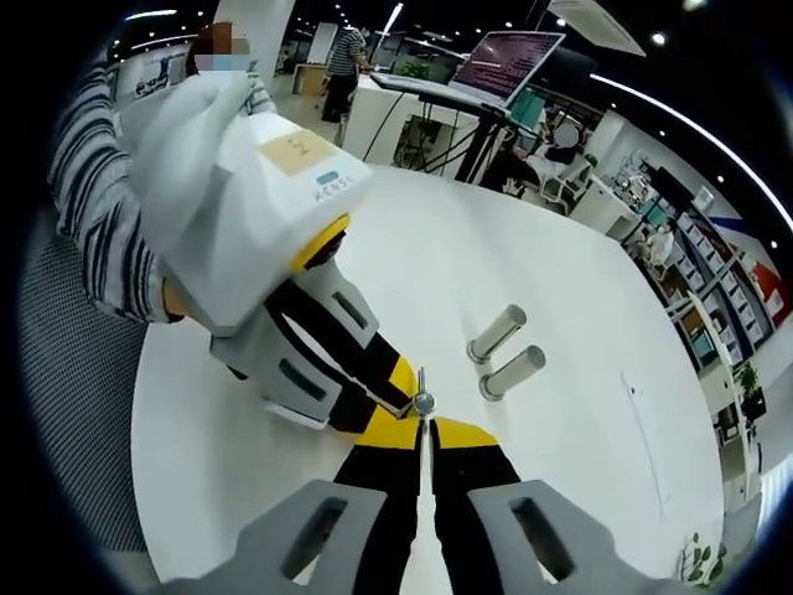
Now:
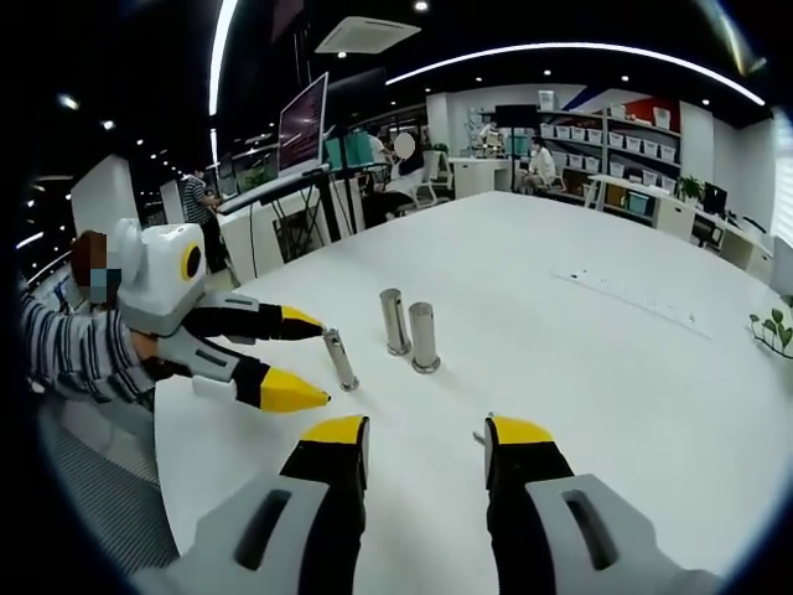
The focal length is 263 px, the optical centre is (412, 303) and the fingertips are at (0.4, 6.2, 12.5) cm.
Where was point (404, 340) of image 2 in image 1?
[488, 354]
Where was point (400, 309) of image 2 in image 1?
[513, 333]
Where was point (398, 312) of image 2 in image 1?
[508, 334]
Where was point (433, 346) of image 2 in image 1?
[511, 386]
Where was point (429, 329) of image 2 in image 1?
[524, 375]
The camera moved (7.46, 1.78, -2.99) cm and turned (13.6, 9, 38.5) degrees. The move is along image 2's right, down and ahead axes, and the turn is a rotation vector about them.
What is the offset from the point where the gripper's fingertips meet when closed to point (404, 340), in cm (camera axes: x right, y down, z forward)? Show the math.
In image 1: (488, 354)
Lens distortion: small
Corrected for the turn = (488, 354) rotated by (-13.6, -9, -38.5) degrees = (486, 367)
Parallax in x = 486 - 404 = 82 px
Pixels from centre = 486 - 412 = 74 px
Depth = (focal length · move right - pixels from centre · move ahead) / parallax = (263 · 7.46 - 74 · (-2.99)) / 82 = (1961.98 - (-221.26)) / 82 = 2183.24 / 82 = 26.6 cm
Right of the camera = (x - centre x) · depth / focal length = (404 - 412) · 26.6 / 263 = -0.8 cm
Down from the camera = (y - centre y) · depth / focal length = (340 - 303) · 26.6 / 263 = 3.7 cm
Offset = (right, down, depth) - fingertips = (-0.8, 3.7, 26.6) - (0.4, 6.2, 12.5) = (-1.2, -2.5, 14.1) cm
Would closing now pinch that exact spot? no
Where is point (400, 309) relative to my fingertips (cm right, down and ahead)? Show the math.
In image 1: (513, 333)
Lens distortion: small
Corrected for the turn = (513, 333) rotated by (-13.6, -9, -38.5) degrees = (489, 335)
Parallax in x = 489 - 400 = 89 px
Pixels from centre = 489 - 412 = 77 px
Depth = (focal length · move right - pixels from centre · move ahead) / parallax = (263 · 7.46 - 77 · (-2.99)) / 89 = (1961.98 - (-230.23)) / 89 = 2192.21 / 89 = 24.6 cm
Right of the camera = (x - centre x) · depth / focal length = (400 - 412) · 24.6 / 263 = -1.1 cm
Down from the camera = (y - centre y) · depth / focal length = (309 - 303) · 24.6 / 263 = 0.6 cm
Offset = (right, down, depth) - fingertips = (-1.1, 0.6, 24.6) - (0.4, 6.2, 12.5) = (-1.5, -5.6, 12.1) cm
Would closing now pinch that exact spot? no
